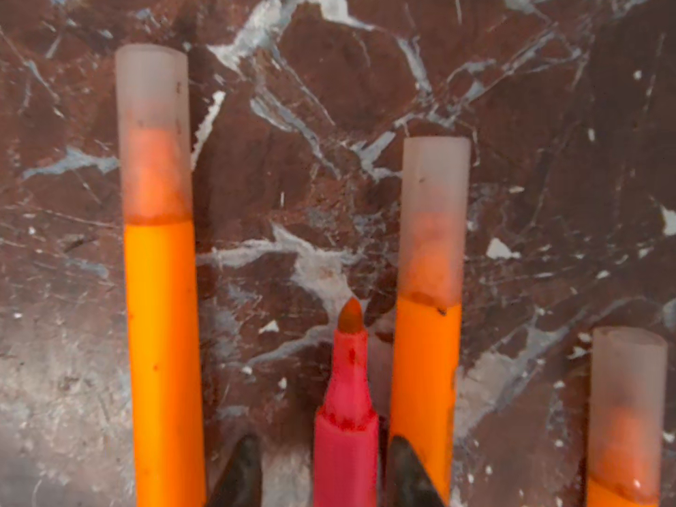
Seen from the camera, is the motion left or right when the hand shifts sideways from where the translucent pinkish cap at (627, 385) is to where the translucent pen cap at (150, 67) is?
left
If the robot pushed the translucent pen cap at (150, 67) sideways toward the translucent pinkish cap at (627, 385), would it push to the left or right, as seen by the camera?
right
A curtain is lowered over the photo from its top edge. Which of the red pen at (345, 467) or the orange pen at (159, 257) gets covered first?
the orange pen
